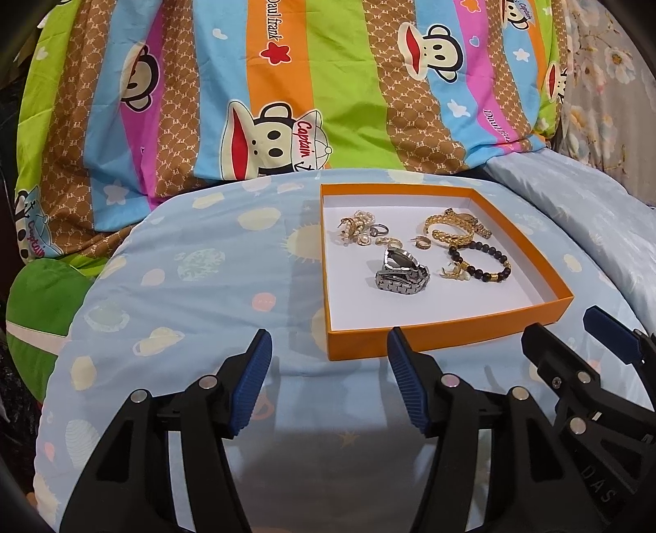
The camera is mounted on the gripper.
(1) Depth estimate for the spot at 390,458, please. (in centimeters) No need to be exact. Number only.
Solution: 10
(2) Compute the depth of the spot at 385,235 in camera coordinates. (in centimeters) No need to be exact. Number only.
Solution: 26
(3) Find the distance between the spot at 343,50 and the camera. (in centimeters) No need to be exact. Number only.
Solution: 41
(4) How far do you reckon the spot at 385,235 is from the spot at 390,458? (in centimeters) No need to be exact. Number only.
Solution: 21
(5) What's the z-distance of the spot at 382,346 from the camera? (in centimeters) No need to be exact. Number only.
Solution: 14
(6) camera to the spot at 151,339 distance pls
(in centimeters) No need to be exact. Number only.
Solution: 16
